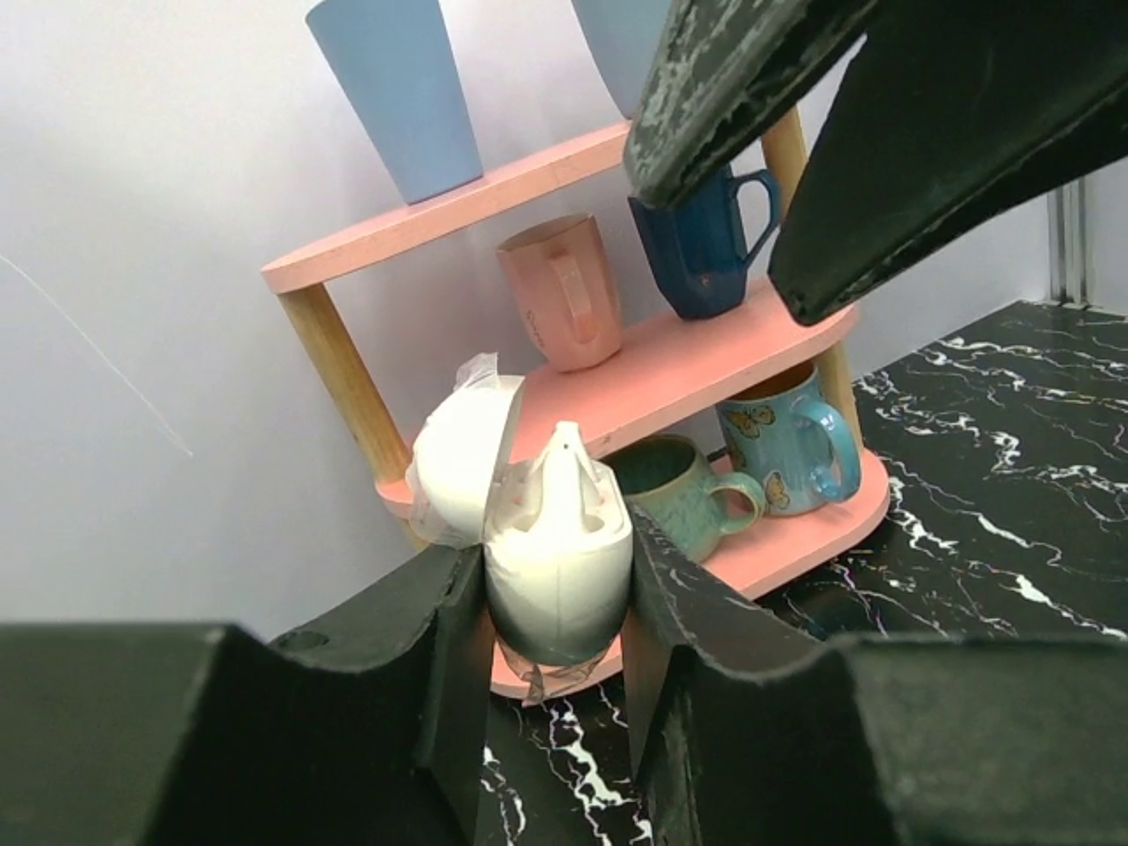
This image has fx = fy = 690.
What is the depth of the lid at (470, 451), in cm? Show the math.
Physical size ≈ 1.4 cm
Edges: (420, 434), (506, 463)
Size in pixels = √((506 - 420)² + (463 - 434)²) = 91 px
Depth = focal length · physical size / size in pixels = 690 · 1.4 / 91 = 10.6 cm
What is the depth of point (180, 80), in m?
0.51
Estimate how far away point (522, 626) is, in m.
0.10
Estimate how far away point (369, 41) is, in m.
0.42
